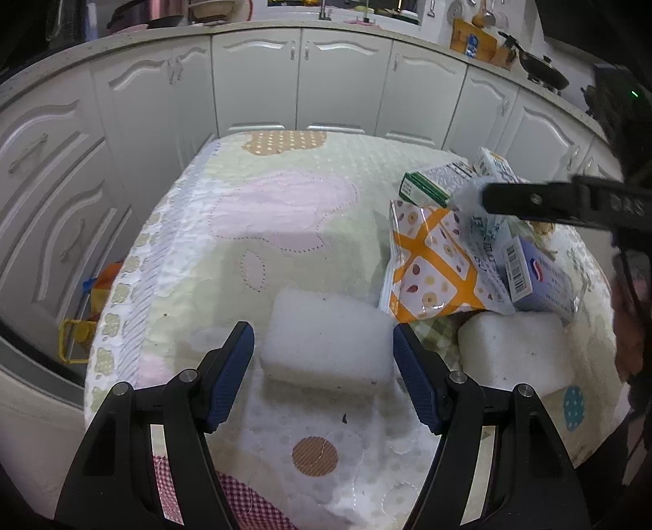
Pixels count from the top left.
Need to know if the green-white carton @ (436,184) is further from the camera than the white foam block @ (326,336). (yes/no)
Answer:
Yes
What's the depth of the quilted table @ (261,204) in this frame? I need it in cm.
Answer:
Approximately 20.3 cm
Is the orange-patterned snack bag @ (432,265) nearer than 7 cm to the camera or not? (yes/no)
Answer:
No
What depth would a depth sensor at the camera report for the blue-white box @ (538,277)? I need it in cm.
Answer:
Approximately 12.0 cm
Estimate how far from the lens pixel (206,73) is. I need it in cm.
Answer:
Approximately 85.3 cm
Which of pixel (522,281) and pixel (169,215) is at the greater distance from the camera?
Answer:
Pixel (169,215)
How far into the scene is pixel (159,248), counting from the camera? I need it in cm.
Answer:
Approximately 16.4 cm
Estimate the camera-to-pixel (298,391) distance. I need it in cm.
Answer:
Approximately 11.6 cm
